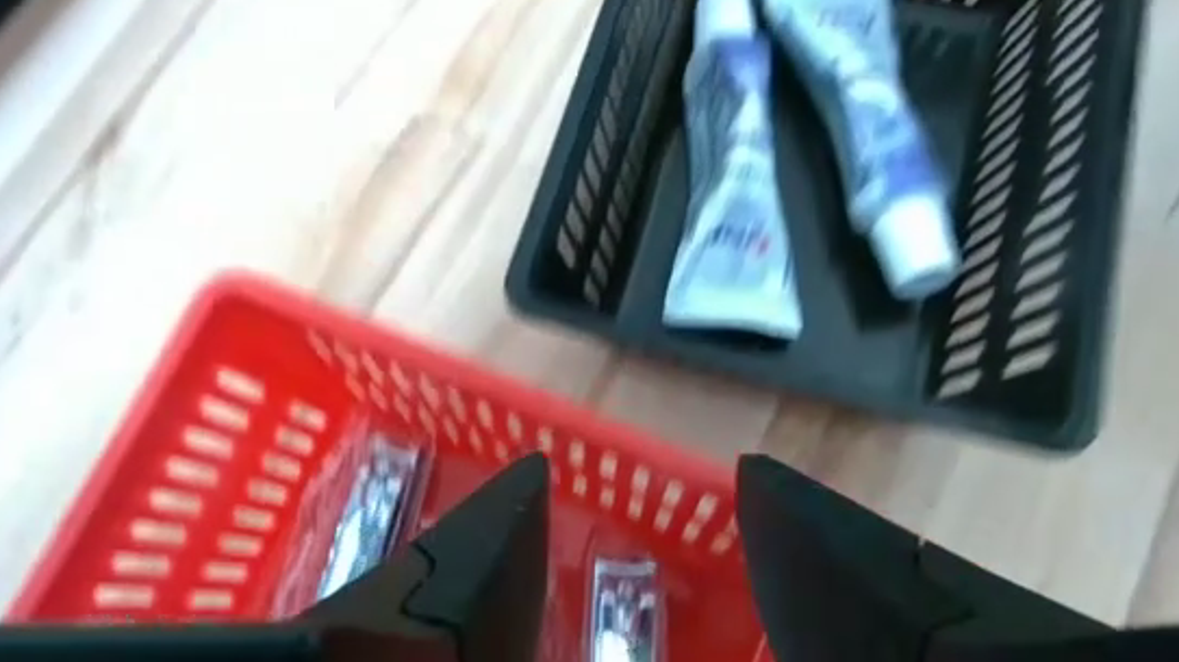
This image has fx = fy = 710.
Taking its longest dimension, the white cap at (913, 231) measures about 25 mm.
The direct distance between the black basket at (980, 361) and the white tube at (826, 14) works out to 107 mm.
